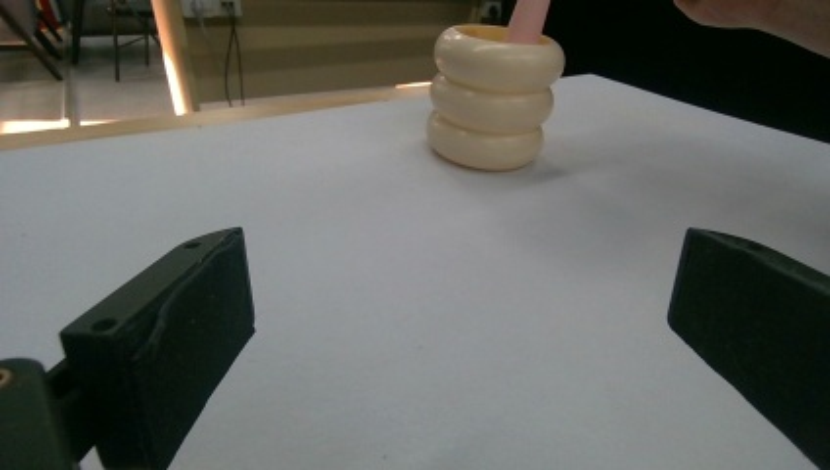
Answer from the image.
Q: What's the range from the camera to the cup? [inches] Round it.
A: 13 inches
Q: Do you know how wide the cup is? [inches] Round it.
A: 4 inches
